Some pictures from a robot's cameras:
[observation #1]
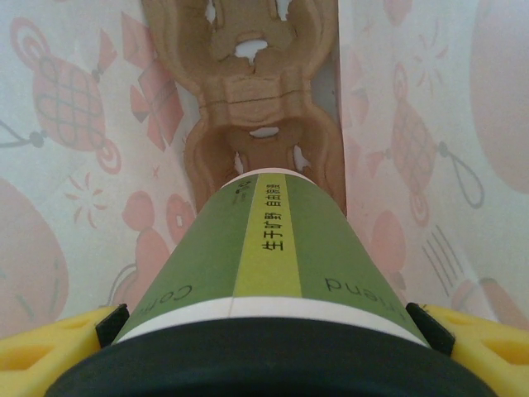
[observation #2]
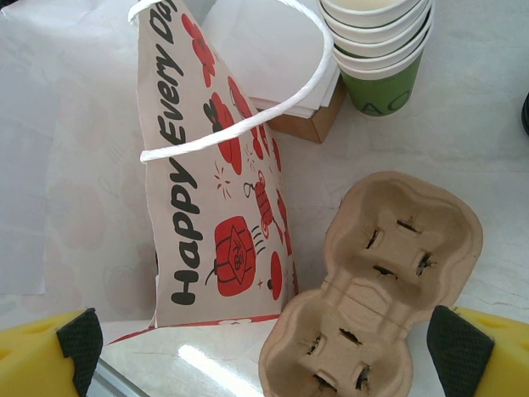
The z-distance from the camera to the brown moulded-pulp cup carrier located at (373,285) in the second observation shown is 25.7 cm.
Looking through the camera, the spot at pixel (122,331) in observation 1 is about 6.5 cm away.
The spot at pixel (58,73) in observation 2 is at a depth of 25.0 cm.
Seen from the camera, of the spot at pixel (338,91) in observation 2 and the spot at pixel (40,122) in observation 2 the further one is the spot at pixel (338,91) in observation 2.
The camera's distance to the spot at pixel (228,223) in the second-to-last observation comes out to 9.0 cm.
